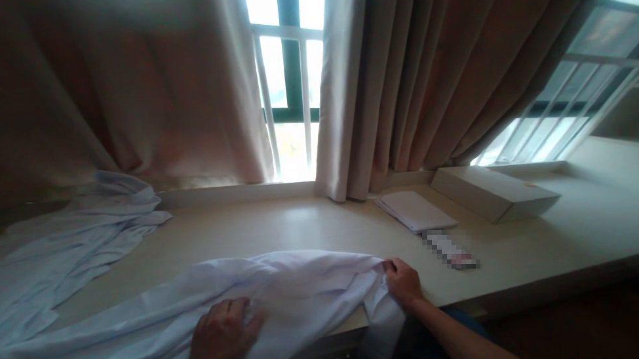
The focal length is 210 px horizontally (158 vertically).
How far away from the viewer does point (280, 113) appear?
32.06 inches

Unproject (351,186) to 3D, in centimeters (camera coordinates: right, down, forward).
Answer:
(11.9, 3.5, 76.8)

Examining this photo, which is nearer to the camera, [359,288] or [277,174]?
[359,288]

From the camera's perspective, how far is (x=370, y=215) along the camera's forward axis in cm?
76.0

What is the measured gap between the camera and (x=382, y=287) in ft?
1.422

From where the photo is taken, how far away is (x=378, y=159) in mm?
745

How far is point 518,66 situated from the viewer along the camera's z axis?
702 millimetres

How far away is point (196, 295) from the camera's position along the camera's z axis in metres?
0.432

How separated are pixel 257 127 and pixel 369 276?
682 mm

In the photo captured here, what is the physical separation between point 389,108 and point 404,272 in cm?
61.1

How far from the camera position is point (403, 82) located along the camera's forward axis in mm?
664

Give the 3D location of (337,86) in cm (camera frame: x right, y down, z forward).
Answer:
(5.3, -35.0, 61.8)

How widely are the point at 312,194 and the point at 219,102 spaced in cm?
51.9

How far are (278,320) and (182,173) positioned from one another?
709 millimetres

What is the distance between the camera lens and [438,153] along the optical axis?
2.877 feet

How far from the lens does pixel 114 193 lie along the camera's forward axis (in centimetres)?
68.9

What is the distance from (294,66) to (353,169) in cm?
47.8

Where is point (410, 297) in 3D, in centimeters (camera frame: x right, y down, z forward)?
(17.5, 30.0, 36.7)

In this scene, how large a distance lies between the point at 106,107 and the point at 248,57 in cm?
43.7
